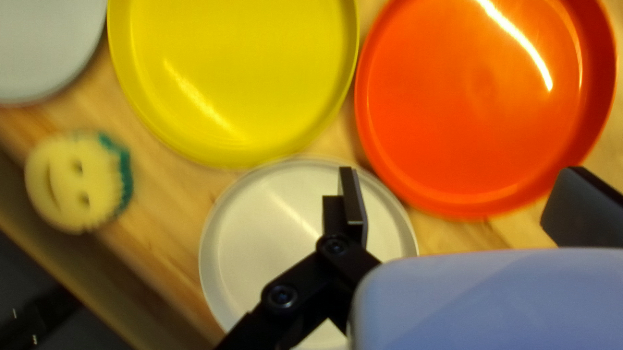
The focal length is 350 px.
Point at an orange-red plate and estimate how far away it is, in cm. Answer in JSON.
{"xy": [487, 72], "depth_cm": 35.7}
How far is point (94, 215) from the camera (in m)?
0.373
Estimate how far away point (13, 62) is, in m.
0.379
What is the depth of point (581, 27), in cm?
33.6
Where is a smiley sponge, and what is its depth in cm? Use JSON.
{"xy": [76, 170], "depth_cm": 36.7}
